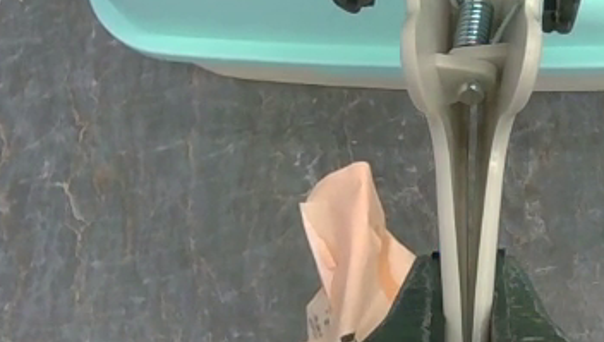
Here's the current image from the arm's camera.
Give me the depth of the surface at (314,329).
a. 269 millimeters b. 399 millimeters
b
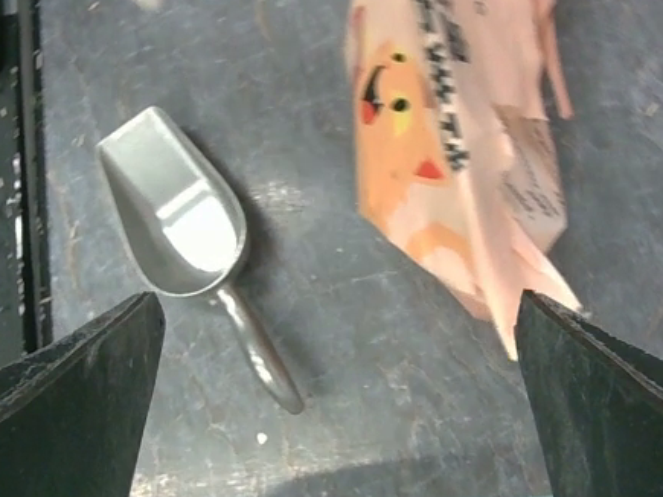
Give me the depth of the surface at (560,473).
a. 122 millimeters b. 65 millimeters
a
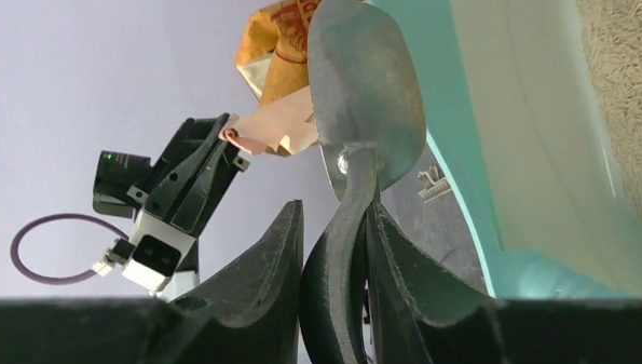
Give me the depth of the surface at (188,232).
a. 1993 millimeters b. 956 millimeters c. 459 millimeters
c
